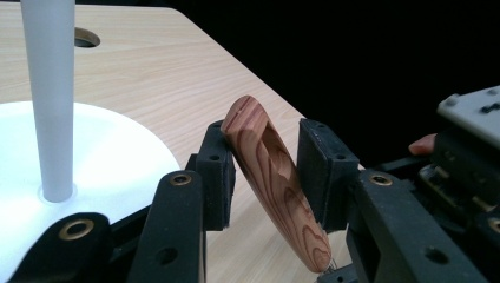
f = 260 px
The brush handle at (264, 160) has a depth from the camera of 0.095 metres.
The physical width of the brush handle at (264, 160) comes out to 0.019 metres.
